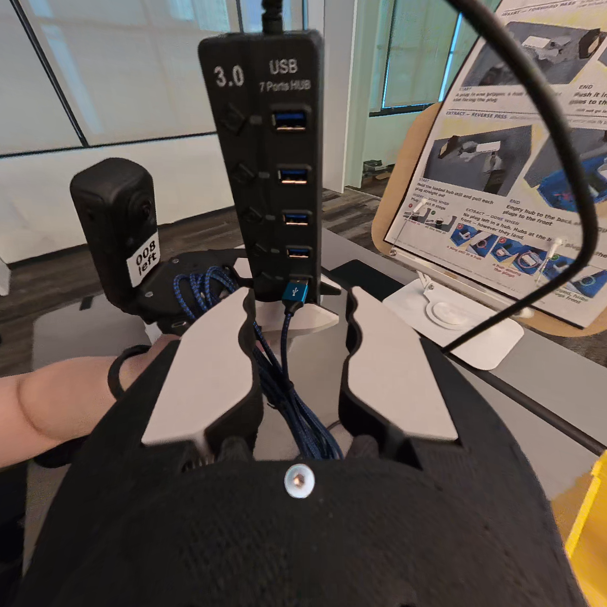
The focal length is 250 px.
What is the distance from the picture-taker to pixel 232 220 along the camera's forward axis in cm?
274.2

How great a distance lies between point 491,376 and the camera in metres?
0.412

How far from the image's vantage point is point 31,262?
7.020 feet

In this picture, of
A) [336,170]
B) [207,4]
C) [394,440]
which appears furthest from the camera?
[336,170]

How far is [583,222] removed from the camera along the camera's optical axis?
0.097 meters

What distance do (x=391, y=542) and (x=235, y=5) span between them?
3430 millimetres

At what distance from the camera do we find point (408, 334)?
9.4cm

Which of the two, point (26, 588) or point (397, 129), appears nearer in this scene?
point (26, 588)

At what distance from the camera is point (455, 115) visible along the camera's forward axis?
1.187 ft

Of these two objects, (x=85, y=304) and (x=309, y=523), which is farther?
(x=85, y=304)

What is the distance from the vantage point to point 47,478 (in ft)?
1.023

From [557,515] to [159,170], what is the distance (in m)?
3.014

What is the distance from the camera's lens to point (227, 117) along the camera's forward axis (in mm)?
109

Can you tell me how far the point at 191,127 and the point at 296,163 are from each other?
2984mm

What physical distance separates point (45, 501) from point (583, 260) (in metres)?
0.522

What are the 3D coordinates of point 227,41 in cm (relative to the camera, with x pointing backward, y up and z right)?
(-9.2, 9.5, -2.7)

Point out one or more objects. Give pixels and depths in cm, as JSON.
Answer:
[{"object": "hub", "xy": [266, 148], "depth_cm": 11.5}, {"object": "stand", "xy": [492, 197], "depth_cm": 34.2}, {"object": "blue USB plug", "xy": [295, 292], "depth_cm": 15.9}]

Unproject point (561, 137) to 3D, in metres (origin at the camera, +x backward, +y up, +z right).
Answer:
(-0.080, 0.052, 0.081)
